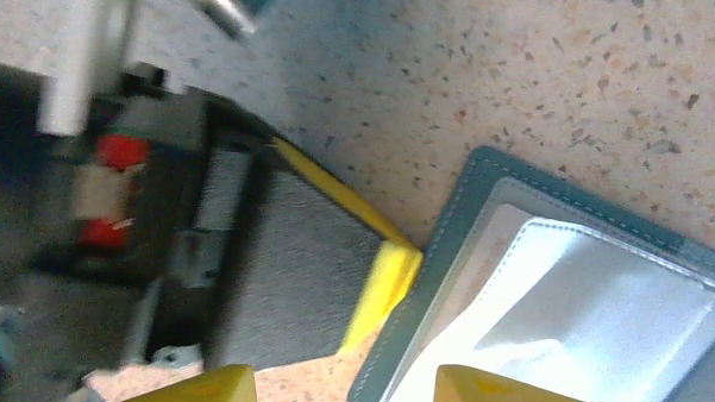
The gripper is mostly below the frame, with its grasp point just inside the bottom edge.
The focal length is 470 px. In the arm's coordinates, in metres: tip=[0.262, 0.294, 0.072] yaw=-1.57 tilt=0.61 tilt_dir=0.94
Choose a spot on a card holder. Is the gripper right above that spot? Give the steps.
Card holder: at (461, 221)
Where the gripper would land: (443, 299)
Offset right in the image ≈ 0.005 m
Offset up in the image ≈ 0.026 m
Image right, in the arm's axes = (cos(yaw), sin(yaw)) = (cos(-1.57), sin(-1.57)) = (0.001, -1.000)
Image up, in the arm's axes = (-sin(yaw), cos(yaw)) = (1.000, 0.001)
Move = offset right · image right + offset up · image up = 0.005 · (0.001, -1.000) + 0.026 · (1.000, 0.001) = (0.026, -0.005) m
New position = tip + move = (0.262, 0.294) + (0.026, -0.005) = (0.288, 0.289) m
Length of the move = √(0.026² + (-0.005)²) = 0.026 m
Lined up (within 0.02 m)? 0.026 ≥ 0.02, so no
